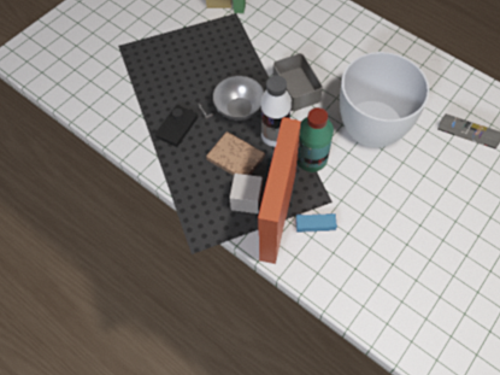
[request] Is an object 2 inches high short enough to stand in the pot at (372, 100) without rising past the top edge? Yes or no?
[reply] yes
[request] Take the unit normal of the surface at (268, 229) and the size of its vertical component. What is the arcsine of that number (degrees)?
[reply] 0
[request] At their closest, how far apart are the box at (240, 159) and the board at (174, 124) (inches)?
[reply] 2
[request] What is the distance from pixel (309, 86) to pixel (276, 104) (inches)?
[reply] 7
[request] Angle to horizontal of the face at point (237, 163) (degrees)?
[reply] 0
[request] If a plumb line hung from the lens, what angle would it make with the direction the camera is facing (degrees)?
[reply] 28
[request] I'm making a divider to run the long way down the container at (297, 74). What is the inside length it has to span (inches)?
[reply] 3
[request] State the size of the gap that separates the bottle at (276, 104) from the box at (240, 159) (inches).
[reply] 1
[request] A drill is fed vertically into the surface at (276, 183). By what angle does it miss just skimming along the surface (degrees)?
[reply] 90
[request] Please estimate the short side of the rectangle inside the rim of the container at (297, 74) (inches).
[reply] 2
